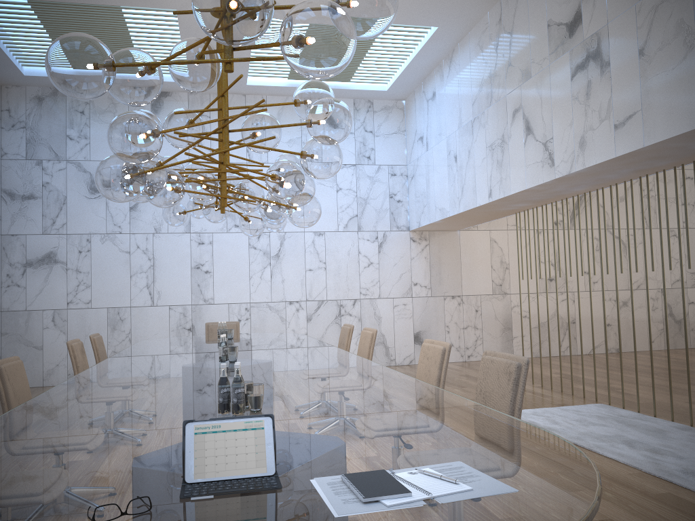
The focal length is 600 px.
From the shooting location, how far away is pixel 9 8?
25.0 feet

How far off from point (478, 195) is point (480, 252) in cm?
342

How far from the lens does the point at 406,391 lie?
3.01m

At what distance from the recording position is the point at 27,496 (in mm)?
1547

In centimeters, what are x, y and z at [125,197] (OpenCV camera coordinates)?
(-129, -36, 350)

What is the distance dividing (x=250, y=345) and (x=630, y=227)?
9.26m

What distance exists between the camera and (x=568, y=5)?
242 inches

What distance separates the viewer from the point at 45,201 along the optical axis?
10019 millimetres

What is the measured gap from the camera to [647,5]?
16.5ft

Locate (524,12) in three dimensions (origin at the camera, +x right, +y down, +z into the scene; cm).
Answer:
(207, -290, 703)

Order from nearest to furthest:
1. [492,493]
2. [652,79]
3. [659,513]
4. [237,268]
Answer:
[492,493] → [659,513] → [652,79] → [237,268]

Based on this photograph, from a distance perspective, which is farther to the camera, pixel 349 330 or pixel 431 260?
pixel 431 260

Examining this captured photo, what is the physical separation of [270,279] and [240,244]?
81 centimetres

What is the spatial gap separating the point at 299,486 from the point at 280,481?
76mm

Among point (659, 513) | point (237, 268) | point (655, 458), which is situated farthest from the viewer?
point (237, 268)

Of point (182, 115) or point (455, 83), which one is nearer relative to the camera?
point (182, 115)

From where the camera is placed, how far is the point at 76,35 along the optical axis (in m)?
2.55

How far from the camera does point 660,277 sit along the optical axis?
12422mm

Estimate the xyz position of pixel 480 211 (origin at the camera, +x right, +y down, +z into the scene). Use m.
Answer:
(1.97, -0.72, 8.94)

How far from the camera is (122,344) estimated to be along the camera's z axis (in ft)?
33.2

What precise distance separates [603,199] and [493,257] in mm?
4907

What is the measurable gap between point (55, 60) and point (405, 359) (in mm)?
9337

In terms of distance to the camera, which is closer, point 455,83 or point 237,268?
point 455,83
